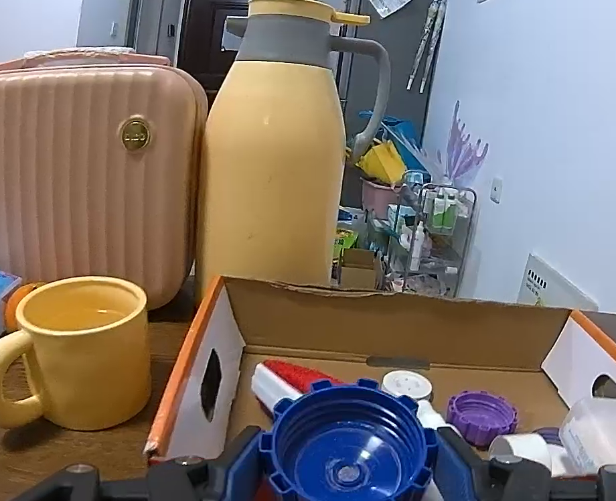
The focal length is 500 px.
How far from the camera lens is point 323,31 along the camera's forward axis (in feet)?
1.427

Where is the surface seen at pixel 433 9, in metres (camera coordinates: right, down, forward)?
(0.713, -1.470, 2.704)

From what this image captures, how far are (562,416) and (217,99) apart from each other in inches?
16.36

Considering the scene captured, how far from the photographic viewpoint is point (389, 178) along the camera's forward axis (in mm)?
2543

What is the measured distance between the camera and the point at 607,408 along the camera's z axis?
10.85 inches

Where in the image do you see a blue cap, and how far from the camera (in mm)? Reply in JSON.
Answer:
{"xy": [348, 465], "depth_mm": 140}

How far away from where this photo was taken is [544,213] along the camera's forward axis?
57.45 inches

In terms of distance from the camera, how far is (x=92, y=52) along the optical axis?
18.12 inches

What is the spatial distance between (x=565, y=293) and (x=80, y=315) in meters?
1.273

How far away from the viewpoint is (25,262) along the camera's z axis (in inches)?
17.02

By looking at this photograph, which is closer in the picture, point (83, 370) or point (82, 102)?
point (83, 370)

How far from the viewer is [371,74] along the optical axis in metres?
2.849

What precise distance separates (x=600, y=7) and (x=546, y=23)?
1.133ft

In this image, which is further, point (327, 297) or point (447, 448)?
point (327, 297)

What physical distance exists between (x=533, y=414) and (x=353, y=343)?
0.168 m

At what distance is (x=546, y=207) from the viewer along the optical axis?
57.23 inches

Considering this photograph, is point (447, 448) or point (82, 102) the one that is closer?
point (447, 448)

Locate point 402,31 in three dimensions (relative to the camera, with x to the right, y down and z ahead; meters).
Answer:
(0.533, -1.327, 2.775)
